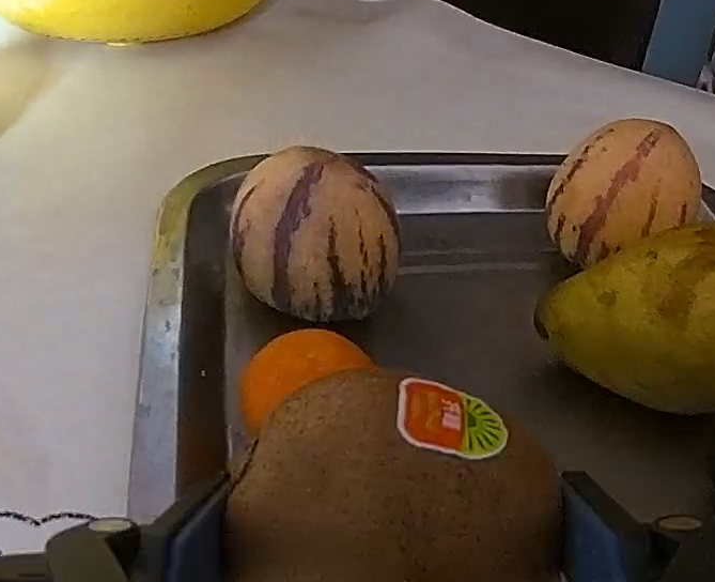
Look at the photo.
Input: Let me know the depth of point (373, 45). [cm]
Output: 41.6 cm
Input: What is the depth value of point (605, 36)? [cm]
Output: 119.6 cm
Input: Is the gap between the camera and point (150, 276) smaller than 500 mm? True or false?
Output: True
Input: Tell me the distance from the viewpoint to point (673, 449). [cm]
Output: 19.9 cm
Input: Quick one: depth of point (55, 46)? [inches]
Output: 14.5 in
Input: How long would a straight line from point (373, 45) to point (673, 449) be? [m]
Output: 0.289 m
